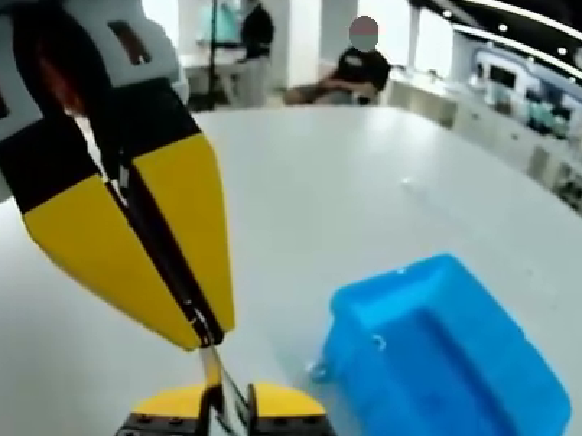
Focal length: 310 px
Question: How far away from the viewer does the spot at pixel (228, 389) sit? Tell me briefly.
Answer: Estimated at 90 mm.

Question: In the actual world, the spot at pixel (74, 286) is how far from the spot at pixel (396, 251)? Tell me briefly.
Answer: Roughly 314 mm.

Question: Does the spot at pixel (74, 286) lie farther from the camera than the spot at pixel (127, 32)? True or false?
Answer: true

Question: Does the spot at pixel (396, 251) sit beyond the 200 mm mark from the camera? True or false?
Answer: true

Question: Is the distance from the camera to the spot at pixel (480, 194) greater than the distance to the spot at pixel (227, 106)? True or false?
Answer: false

